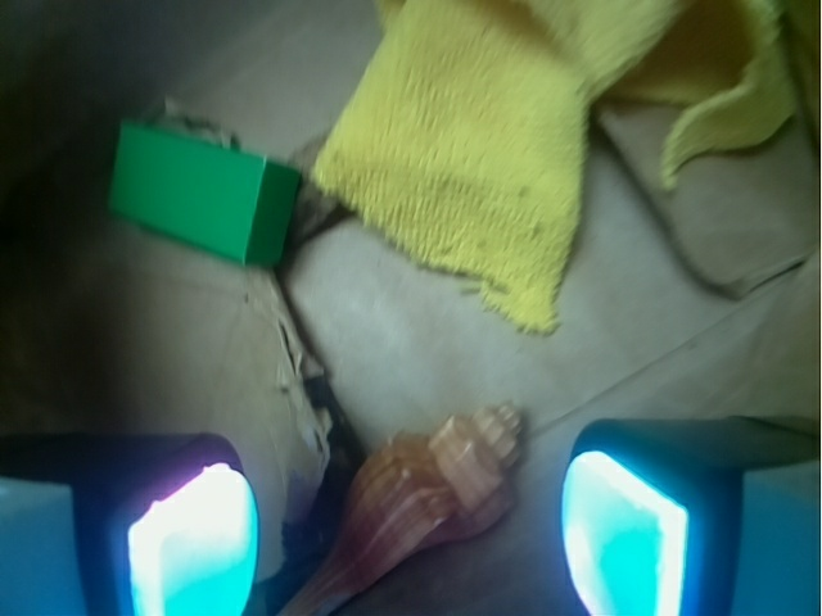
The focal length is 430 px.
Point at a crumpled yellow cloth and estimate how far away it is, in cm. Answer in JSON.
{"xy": [501, 155], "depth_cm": 10.6}
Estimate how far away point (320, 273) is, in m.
0.13
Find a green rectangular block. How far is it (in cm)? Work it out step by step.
Pixel: (206, 190)
Edges: (184, 242), (218, 143)
Apparent size = √((218 - 184)² + (242 - 143)²) = 105 px
Real size ≈ 3.0 cm
Depth = focal length × real size / apparent size = 430 × 3.0 / 105 = 12.3 cm
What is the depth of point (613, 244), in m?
0.12
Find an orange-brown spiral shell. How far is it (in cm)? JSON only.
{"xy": [416, 501], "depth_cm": 9.0}
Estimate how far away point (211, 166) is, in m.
0.12
